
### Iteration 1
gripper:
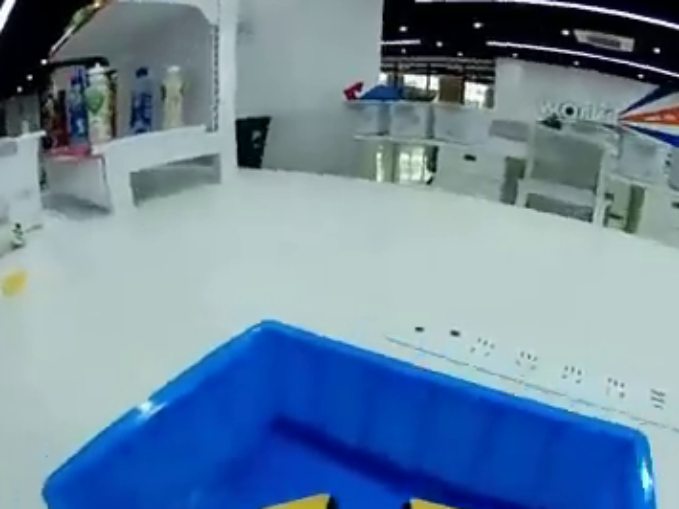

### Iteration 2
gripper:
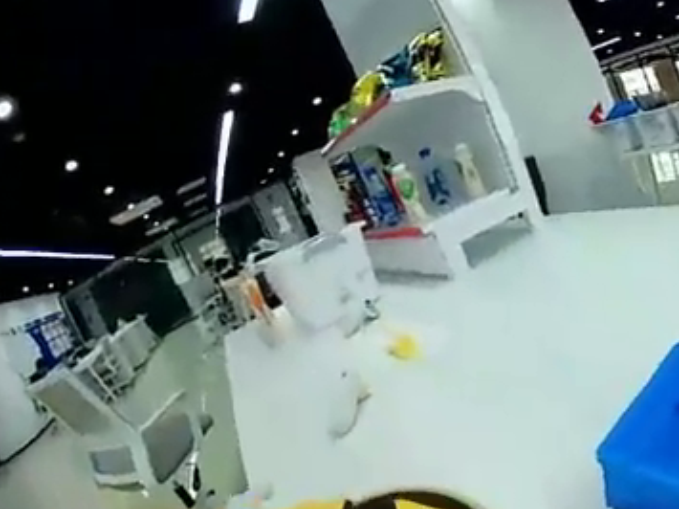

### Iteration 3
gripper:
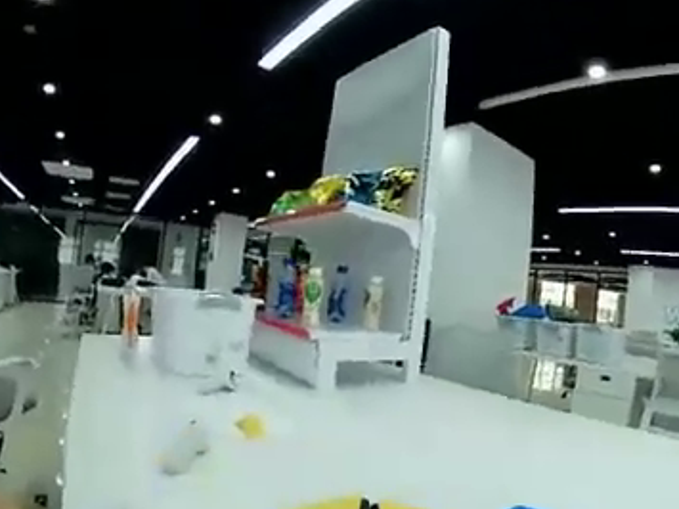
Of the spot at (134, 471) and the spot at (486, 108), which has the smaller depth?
the spot at (134, 471)
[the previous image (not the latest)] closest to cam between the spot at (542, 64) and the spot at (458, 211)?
the spot at (458, 211)
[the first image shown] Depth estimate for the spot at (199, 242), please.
24.4 in
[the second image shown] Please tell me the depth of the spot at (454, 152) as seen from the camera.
47.4 in
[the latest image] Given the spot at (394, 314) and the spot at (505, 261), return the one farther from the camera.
the spot at (505, 261)
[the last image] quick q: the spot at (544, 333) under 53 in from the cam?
nope
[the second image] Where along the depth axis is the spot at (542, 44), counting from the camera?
99.1 in
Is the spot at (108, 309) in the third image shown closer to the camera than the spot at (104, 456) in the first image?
nope
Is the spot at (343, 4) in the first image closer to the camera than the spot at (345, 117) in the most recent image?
nope
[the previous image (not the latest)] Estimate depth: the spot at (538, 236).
44.3 in
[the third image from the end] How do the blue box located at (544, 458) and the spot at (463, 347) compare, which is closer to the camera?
the blue box located at (544, 458)
